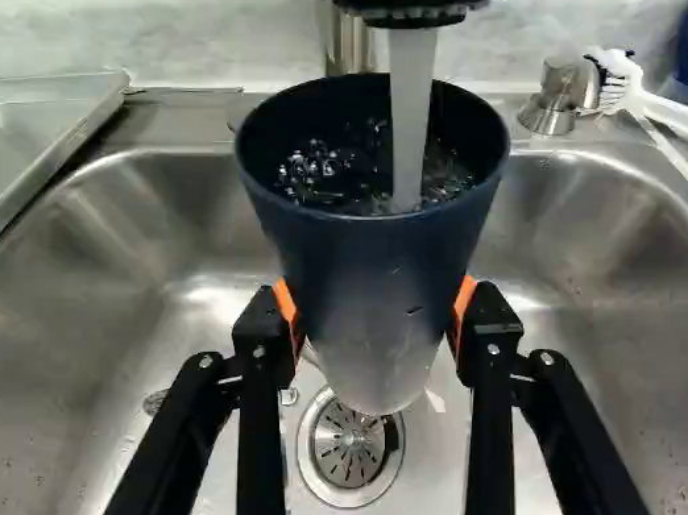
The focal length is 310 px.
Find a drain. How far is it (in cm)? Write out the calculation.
Location: (351, 451)
Endpoints: (298, 434), (397, 472)
Size in pixels = sqrt((397 - 298)**2 + (472 - 434)**2) = 106 px
Real size ~ 10.8 cm
Distance from the camera = focal length * real size / size in pixels = 310 * 10.8 / 106 = 31.6 cm
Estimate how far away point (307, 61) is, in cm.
36.4
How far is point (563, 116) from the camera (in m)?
0.303
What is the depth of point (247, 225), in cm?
36.2
